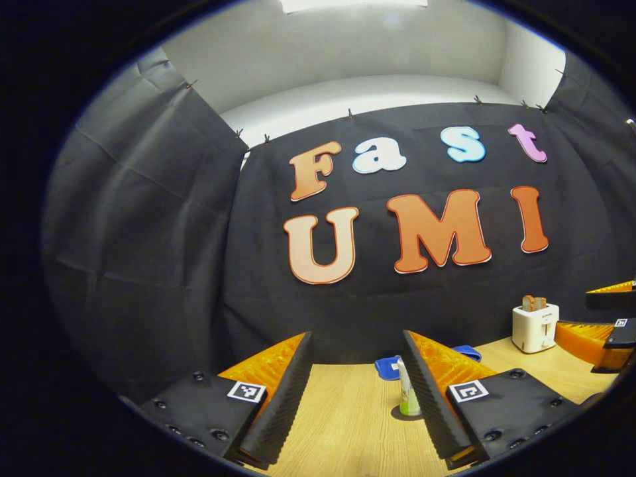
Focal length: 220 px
Under 400 millimeters from the camera, the surface at column 482, row 135?

no

Under 1200 millimeters from the camera, the surface at column 386, row 309?

yes

Under 400 millimeters from the camera, the surface at column 202, row 177?

no

